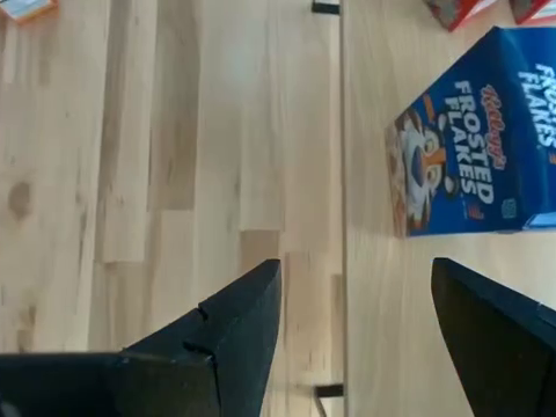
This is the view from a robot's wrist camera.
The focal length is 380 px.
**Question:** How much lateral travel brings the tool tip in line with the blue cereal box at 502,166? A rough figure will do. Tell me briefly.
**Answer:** My estimate is 0.05 m to the right.

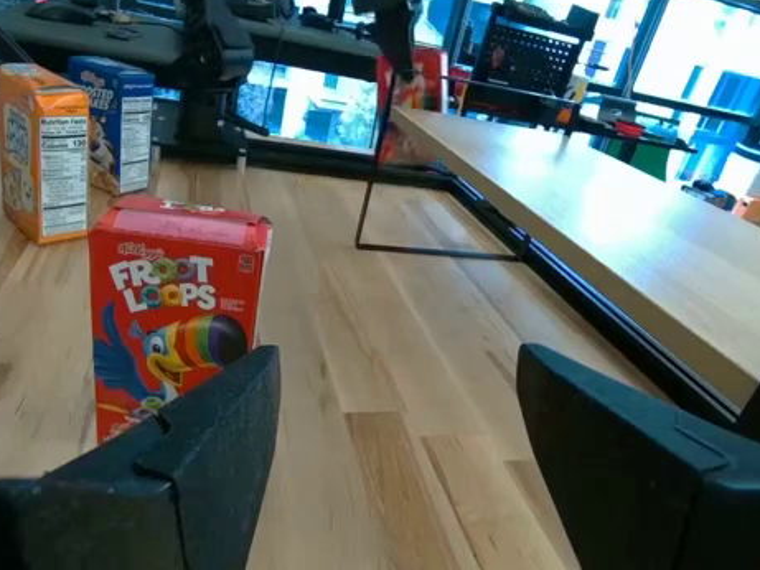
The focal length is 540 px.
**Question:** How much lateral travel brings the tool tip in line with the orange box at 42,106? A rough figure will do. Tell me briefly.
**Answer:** My estimate is 0.24 m to the left.

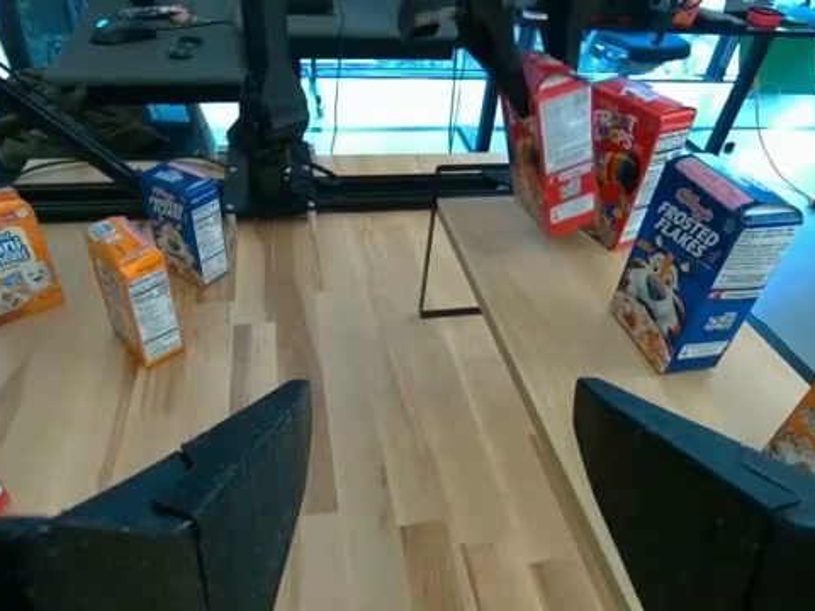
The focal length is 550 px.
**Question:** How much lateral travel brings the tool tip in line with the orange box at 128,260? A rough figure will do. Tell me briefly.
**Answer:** My estimate is 0.24 m to the left.

